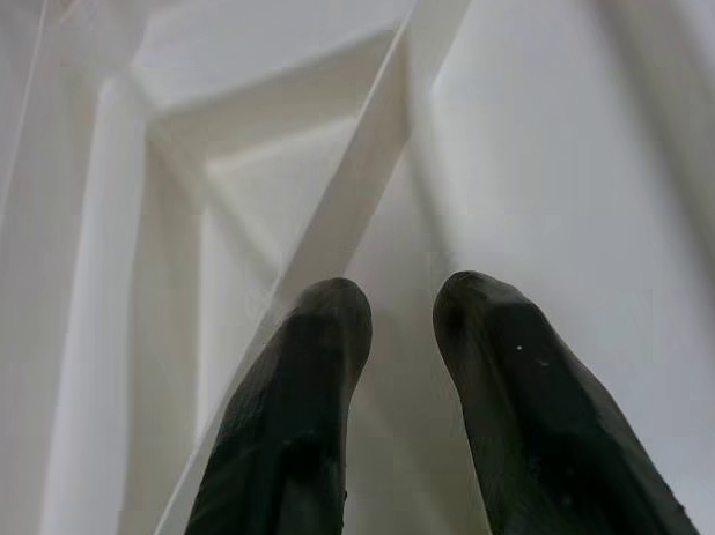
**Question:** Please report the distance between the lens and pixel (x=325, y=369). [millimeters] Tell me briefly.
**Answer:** Maybe 67 mm.

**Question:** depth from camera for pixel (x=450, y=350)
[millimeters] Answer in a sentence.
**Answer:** That's 93 mm.

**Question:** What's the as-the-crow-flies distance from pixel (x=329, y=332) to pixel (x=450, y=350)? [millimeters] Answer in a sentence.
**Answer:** The distance is about 31 mm.

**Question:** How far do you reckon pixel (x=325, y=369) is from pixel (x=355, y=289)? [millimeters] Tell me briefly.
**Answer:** About 29 mm.

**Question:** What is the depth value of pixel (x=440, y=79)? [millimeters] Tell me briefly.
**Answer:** About 140 mm.

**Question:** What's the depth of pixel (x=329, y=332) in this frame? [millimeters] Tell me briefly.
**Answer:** Depth: 73 mm.

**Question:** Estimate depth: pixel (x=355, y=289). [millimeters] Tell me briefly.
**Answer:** Estimated at 94 mm.

